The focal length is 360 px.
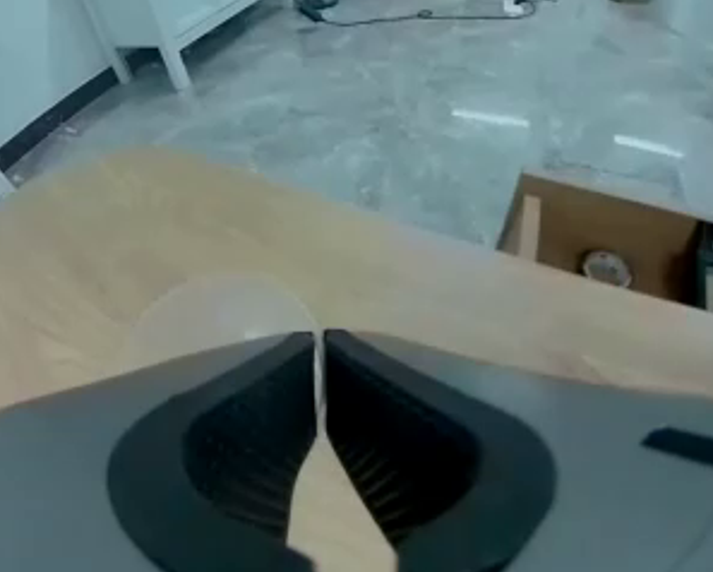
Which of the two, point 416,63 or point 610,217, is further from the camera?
point 416,63

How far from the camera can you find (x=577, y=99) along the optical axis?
98.2cm

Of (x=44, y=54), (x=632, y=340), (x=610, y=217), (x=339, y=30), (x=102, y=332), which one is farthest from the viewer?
(x=339, y=30)

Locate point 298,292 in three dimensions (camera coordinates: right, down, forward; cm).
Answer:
(-3.6, 0.5, 23.5)

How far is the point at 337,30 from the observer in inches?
52.57

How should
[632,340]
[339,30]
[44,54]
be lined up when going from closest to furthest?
1. [632,340]
2. [44,54]
3. [339,30]

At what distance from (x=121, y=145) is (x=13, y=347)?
3.605 feet

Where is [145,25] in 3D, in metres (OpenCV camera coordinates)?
(-0.780, -0.905, 0.947)

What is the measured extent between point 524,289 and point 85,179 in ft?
1.320

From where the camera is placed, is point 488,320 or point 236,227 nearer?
point 488,320

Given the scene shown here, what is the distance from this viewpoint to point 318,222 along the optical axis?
0.860ft

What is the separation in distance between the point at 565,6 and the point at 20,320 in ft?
7.478

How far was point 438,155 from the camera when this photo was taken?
2.955ft

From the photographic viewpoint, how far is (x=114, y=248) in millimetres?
258

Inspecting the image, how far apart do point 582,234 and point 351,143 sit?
73.4cm

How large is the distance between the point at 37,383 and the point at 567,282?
353mm

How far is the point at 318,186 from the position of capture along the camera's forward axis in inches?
34.43

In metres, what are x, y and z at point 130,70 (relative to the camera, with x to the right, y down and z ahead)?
(-1.057, -0.936, 1.273)

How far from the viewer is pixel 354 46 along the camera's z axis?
1243 millimetres

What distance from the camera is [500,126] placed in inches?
37.20

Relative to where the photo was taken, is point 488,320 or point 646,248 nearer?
point 488,320

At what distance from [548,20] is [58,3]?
217.3 cm

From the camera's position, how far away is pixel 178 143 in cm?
99.7
